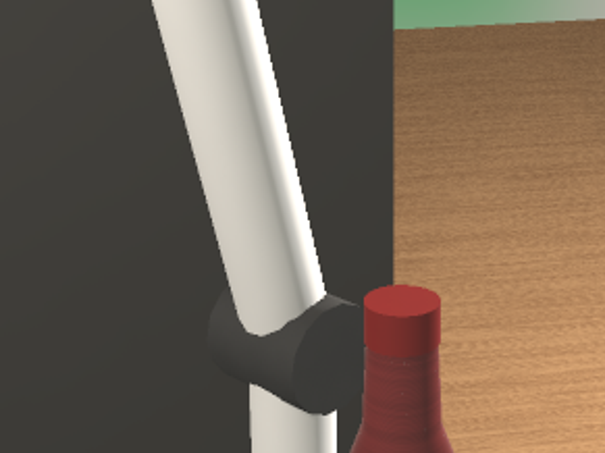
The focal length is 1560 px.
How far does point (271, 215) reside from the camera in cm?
68.1

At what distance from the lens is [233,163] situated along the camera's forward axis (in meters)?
0.666

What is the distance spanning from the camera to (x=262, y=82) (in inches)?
25.86

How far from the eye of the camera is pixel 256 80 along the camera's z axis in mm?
653

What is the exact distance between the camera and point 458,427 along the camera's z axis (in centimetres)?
257.6

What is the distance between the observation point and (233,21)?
0.637 meters

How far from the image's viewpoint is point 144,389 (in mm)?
969
